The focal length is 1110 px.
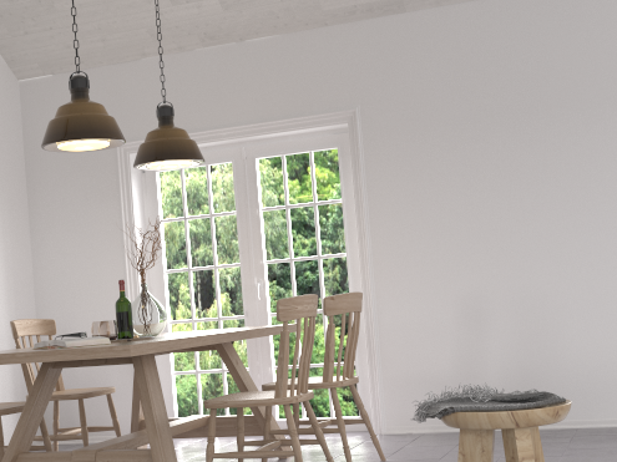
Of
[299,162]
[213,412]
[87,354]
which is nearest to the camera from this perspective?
[87,354]

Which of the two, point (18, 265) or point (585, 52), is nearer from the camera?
point (585, 52)

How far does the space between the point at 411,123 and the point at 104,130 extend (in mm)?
2472

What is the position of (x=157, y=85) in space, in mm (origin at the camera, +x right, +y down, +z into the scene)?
(-1038, -1001, 7579)

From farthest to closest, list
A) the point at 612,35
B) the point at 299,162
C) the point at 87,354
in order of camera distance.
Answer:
the point at 299,162 > the point at 612,35 > the point at 87,354

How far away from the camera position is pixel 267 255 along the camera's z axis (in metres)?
7.52

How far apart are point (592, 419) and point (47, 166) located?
404cm

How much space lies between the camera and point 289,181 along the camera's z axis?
7495 millimetres

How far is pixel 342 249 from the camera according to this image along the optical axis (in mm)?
7367

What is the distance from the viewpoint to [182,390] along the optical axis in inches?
302

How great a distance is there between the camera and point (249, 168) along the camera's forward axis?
7.56 metres

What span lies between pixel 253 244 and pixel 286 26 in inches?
57.7

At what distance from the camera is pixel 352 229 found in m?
7.33

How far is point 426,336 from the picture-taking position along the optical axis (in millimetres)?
6961

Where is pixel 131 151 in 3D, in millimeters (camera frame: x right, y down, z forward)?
(-1233, -556, 7651)

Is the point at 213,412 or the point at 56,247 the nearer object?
the point at 213,412

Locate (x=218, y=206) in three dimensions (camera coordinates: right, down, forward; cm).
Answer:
(-62, -17, 764)

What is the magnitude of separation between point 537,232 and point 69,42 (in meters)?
3.38

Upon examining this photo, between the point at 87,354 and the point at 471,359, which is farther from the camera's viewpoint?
the point at 471,359

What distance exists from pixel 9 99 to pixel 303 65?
2.15 meters

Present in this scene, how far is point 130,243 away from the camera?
762 centimetres

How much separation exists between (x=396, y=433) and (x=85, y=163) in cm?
286

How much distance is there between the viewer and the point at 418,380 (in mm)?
6966
